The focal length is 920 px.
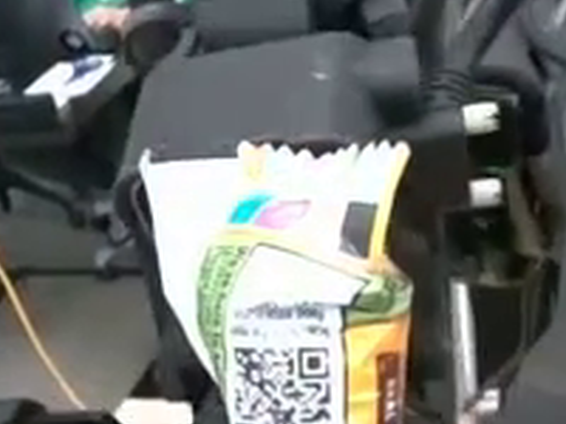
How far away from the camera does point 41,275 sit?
309.8 cm

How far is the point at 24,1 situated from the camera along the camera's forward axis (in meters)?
2.230

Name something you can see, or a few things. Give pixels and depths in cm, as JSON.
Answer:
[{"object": "granola bar", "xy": [309, 383], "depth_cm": 8.2}]

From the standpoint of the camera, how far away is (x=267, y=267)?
0.086 m

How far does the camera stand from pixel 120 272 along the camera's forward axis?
3002mm

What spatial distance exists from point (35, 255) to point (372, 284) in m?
3.309

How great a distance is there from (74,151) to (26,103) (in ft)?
0.532

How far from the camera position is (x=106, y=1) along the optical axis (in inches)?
94.47

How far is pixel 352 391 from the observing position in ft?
0.270

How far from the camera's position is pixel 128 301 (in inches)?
111.07

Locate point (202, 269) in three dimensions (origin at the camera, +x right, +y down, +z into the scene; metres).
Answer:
(-0.008, 0.006, 0.090)

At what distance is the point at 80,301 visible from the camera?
2.875 metres

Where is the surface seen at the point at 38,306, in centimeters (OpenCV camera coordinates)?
(-79.0, 30.6, 287.7)
